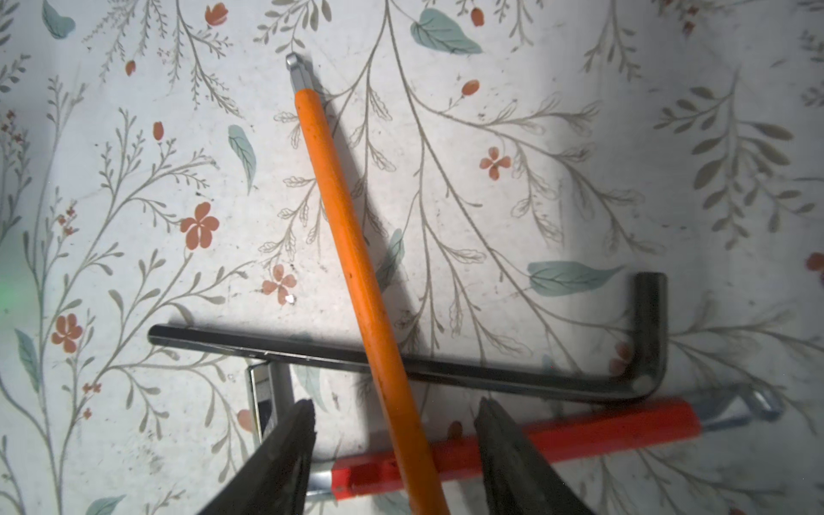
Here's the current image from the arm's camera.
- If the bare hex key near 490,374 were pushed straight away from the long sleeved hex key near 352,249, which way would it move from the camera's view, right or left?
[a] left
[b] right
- [b]
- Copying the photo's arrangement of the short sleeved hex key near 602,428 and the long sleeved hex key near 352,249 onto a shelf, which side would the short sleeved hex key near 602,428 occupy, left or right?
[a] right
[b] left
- [a]
